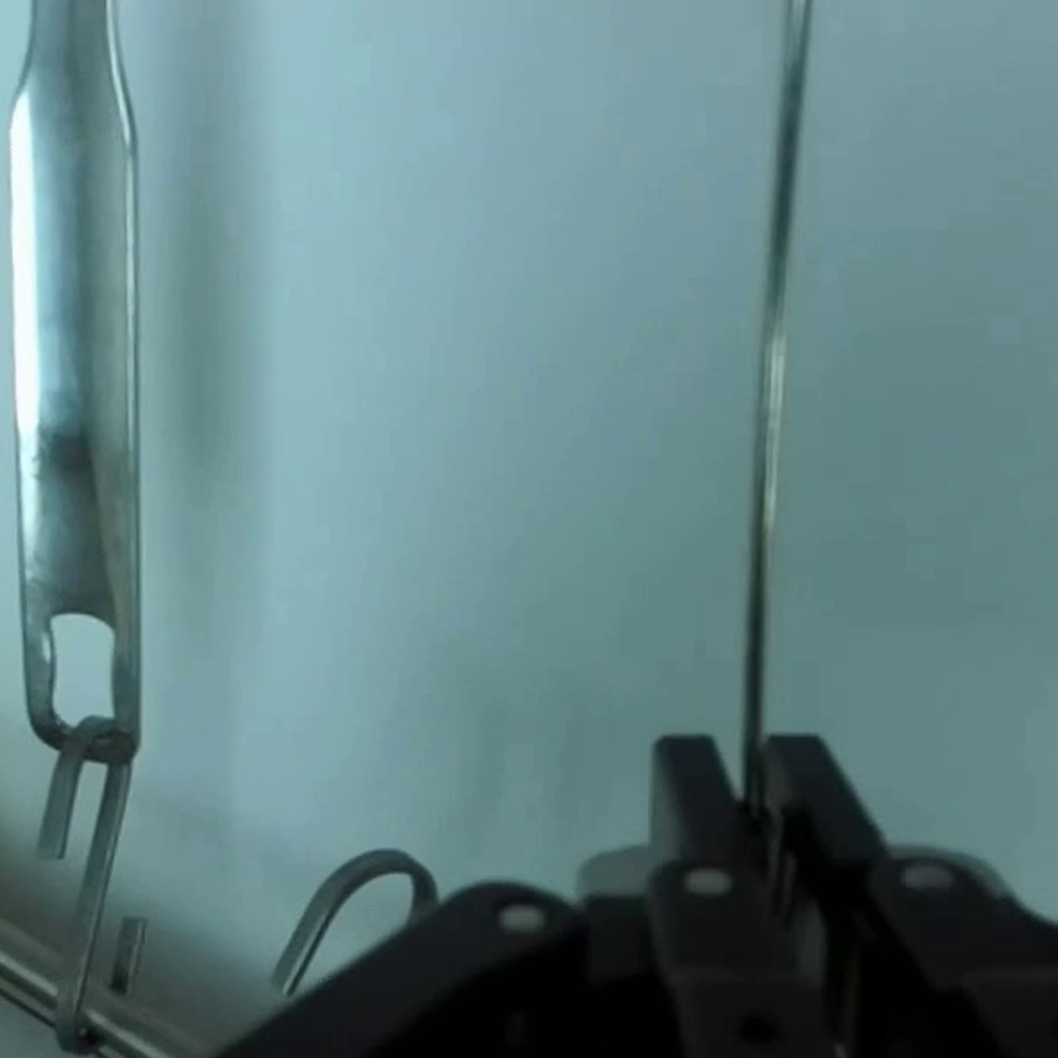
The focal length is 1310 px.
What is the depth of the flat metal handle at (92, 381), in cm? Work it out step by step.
Physical span ≈ 1.9 cm
Endpoints: (15, 383), (135, 381)
Span in the image = √((135 - 15)² + (383 - 381)²) = 120 px
Distance = focal length × physical span / span in the image = 1310 × 1.9 / 120 = 20.7 cm
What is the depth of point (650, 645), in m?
0.246
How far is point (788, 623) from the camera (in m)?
0.227
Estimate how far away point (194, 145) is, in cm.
27.3
